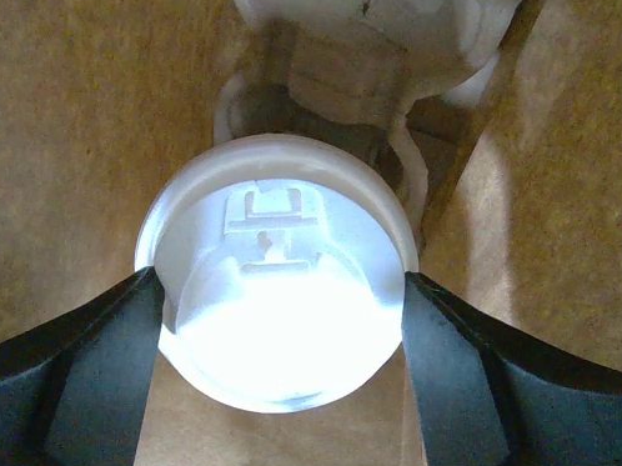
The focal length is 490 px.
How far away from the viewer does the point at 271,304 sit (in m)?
0.135

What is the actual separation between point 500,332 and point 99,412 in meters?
0.080

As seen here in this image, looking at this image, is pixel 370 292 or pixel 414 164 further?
pixel 414 164

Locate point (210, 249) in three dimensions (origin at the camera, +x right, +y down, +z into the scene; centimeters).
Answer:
(-2.7, 0.4, 13.1)

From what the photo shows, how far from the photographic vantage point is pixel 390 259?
0.134 metres

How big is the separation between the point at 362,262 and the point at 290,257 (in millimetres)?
20

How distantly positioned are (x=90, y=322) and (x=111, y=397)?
0.057 ft

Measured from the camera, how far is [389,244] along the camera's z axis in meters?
0.132

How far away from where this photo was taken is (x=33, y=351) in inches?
3.23

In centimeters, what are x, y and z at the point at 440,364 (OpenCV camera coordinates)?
(2.8, 2.9, 11.0)

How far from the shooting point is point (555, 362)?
0.268ft

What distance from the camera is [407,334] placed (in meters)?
0.138

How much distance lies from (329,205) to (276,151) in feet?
0.067

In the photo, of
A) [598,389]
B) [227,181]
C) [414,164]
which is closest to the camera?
[598,389]

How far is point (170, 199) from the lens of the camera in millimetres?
132

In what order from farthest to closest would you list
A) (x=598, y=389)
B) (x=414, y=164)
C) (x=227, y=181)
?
(x=414, y=164), (x=227, y=181), (x=598, y=389)

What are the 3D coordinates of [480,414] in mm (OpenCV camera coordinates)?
(30, 32, 88)

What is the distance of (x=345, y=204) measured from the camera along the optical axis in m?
0.129

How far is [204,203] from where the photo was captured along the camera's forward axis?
0.128 m

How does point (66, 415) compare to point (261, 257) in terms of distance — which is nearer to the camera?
point (66, 415)

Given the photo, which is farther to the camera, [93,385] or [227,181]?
[227,181]

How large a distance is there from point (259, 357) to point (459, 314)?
0.061 m
